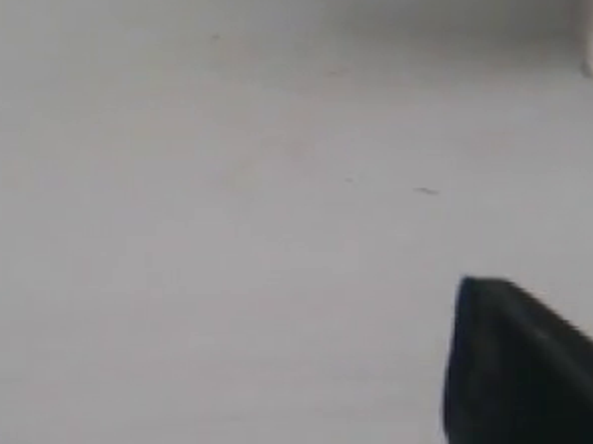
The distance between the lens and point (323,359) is 27 cm.
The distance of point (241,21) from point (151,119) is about 4 cm.
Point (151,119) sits 25 cm from the camera.
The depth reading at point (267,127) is 25 cm.
